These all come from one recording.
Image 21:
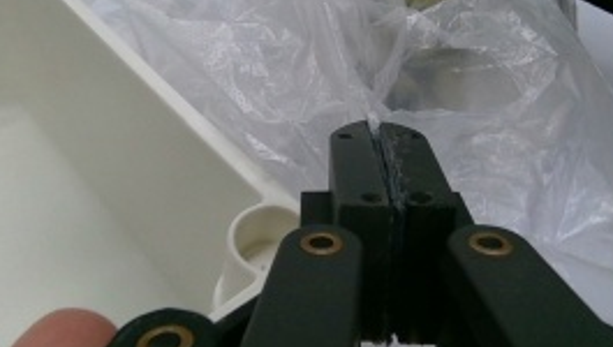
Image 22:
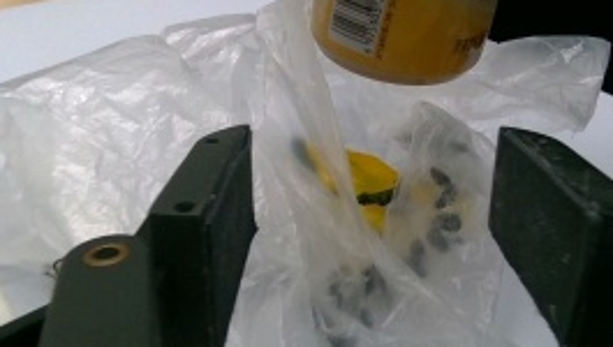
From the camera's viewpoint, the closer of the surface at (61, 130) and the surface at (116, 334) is the surface at (116, 334).
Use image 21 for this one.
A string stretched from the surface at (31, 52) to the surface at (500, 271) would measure 0.181 m.
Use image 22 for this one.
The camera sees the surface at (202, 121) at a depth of 0.200 m.
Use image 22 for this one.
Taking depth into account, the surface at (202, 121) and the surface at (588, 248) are 0.155 m apart.
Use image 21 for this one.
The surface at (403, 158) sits 0.098 m from the camera.
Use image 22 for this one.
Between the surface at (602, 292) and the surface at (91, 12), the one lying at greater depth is the surface at (91, 12).
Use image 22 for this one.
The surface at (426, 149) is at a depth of 0.205 m.
